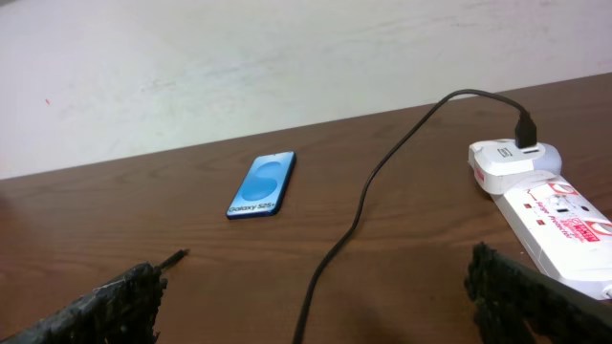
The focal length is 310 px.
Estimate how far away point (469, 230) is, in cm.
30.0
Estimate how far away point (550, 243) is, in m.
0.24
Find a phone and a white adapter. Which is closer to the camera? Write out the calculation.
Phone: pixel (258, 199), depth ≈ 42.0 cm
White adapter: pixel (561, 228), depth ≈ 24.4 cm
Depths: 24.4 < 42.0
Closer: white adapter
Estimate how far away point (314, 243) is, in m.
0.34
